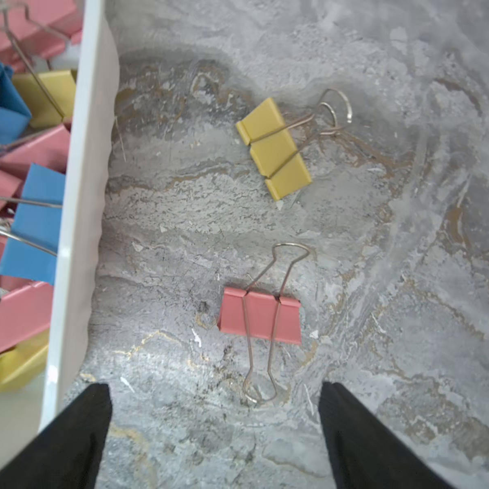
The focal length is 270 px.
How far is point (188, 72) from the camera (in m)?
0.168
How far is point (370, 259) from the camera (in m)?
0.186
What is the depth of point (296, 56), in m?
0.171
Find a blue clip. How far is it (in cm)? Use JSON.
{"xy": [25, 262], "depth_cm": 13.1}
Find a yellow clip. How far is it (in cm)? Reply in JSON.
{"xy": [58, 80], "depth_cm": 14.4}
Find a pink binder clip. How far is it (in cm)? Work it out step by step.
Location: (256, 314)
Endpoints: (219, 316), (299, 325)
Size in the image = √((299 − 219)² + (325 − 316)²) = 81 px
True size ≈ 5.2 cm
Distance = focal length × true size ÷ size in the image = 270 × 5.2 ÷ 81 = 17.3 cm
